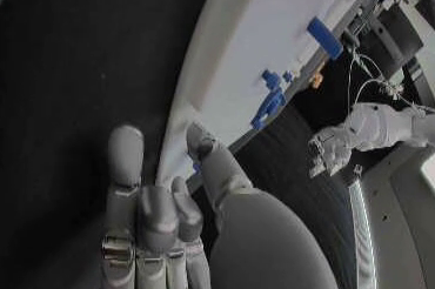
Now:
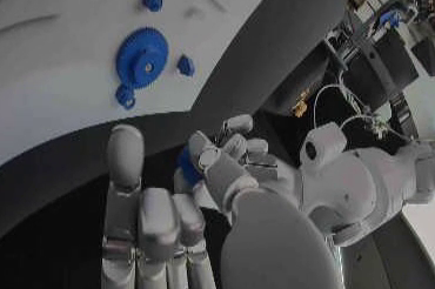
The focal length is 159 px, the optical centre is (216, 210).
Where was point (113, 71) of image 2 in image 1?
[256, 113]
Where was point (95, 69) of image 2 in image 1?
[253, 115]
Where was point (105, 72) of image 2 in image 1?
[254, 115]
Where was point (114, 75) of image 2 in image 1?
[256, 115]
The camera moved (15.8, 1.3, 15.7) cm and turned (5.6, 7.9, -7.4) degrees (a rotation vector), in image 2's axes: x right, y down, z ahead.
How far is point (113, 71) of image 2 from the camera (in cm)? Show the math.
Match in image 1: (256, 113)
Lens distortion: too large to triangulate
Depth ≈ 12.0 cm
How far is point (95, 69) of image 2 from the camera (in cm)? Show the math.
Match in image 1: (253, 115)
Lens distortion: too large to triangulate
Depth ≈ 10.4 cm
